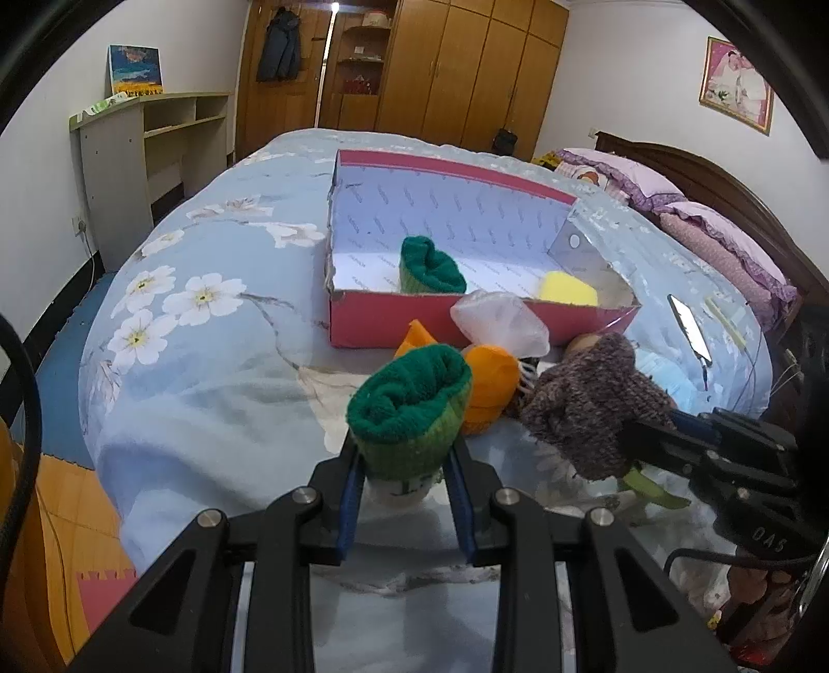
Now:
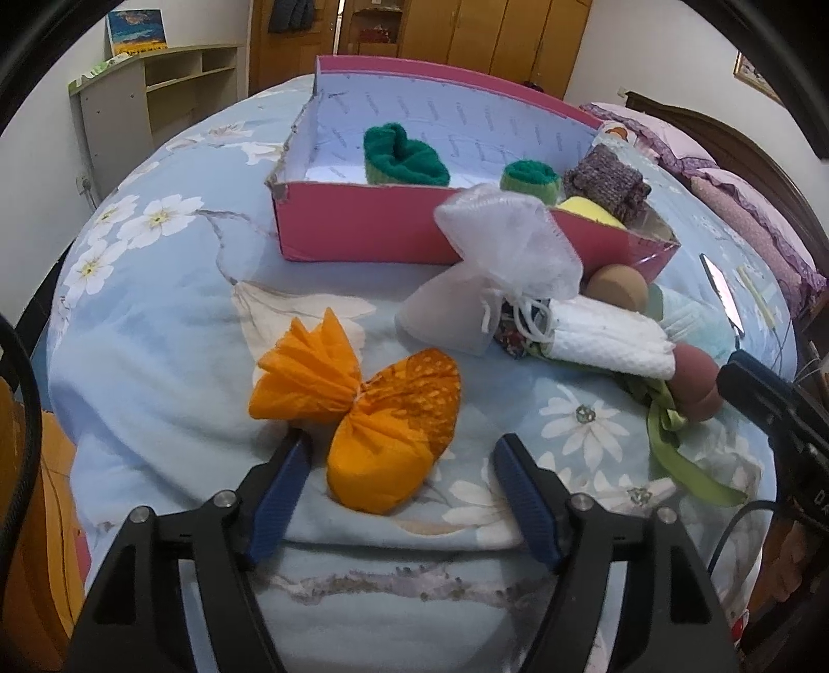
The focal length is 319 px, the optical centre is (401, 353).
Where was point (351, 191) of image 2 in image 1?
[394, 299]
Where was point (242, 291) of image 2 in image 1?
[305, 375]
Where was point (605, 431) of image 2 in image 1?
hidden
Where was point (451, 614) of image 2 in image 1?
[491, 590]
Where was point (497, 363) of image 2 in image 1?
[500, 420]
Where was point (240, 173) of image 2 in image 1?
[271, 257]
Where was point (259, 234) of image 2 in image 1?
[305, 322]
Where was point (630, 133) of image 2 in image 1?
[601, 177]
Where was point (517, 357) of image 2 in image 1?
[514, 416]
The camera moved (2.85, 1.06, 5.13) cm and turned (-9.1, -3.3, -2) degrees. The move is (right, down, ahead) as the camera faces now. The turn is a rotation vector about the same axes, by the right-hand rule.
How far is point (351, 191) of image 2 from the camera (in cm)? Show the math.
Same point in image 1: (394, 299)
Lens distortion: too large to triangulate
Depth ≈ 12.3 cm
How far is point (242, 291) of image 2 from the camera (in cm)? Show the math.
Same point in image 1: (305, 375)
Lens distortion: too large to triangulate
Depth ≈ 13.7 cm
